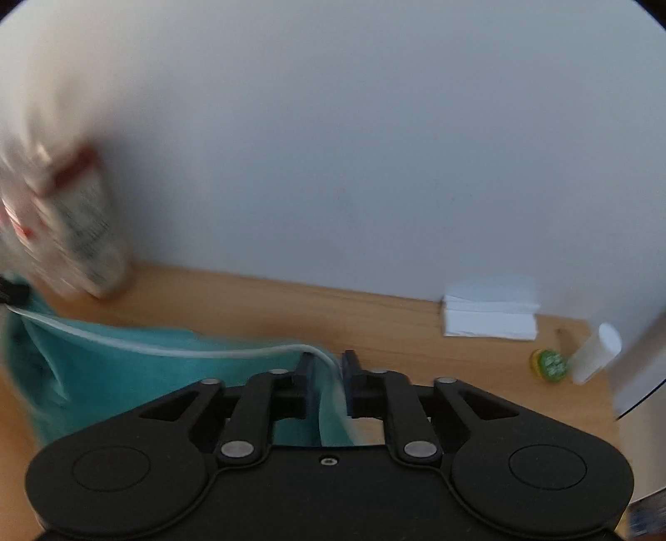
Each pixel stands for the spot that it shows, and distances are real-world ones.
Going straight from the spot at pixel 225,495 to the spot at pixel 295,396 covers 5 cm.
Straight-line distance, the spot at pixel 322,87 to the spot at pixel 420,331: 24 cm.
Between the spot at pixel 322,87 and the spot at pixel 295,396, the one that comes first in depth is the spot at pixel 295,396.
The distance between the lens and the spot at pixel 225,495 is 4 cm.
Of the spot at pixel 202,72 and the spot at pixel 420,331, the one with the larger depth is the spot at pixel 420,331.
